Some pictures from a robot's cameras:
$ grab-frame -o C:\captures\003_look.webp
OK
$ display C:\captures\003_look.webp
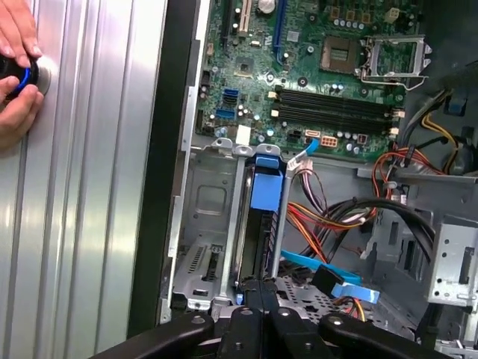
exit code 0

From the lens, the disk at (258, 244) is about 9 inches away.
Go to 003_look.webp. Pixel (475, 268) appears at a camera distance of 9 inches.
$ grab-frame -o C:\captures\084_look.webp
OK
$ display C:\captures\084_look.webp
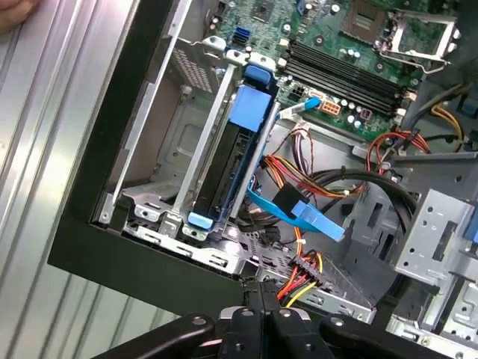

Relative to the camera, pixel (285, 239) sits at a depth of 14 inches.
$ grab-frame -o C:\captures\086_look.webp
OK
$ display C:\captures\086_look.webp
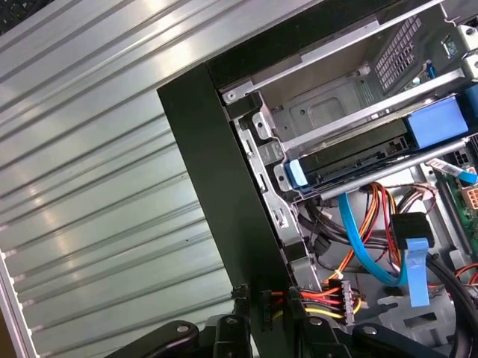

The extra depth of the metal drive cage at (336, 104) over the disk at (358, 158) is 6 inches.
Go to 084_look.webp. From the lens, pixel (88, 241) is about 7 inches away.
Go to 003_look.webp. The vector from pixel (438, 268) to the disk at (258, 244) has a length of 5 inches.
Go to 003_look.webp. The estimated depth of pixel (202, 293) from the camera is 9 inches.
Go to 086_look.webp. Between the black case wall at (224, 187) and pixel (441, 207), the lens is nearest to the black case wall at (224, 187).
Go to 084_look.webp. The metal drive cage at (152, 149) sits 12 inches from the camera.
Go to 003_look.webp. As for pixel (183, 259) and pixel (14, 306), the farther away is pixel (14, 306).
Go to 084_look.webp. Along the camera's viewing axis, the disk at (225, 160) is 8 inches out.
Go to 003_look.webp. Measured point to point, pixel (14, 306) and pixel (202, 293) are 12 inches apart.
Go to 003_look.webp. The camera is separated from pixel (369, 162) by 14 inches.
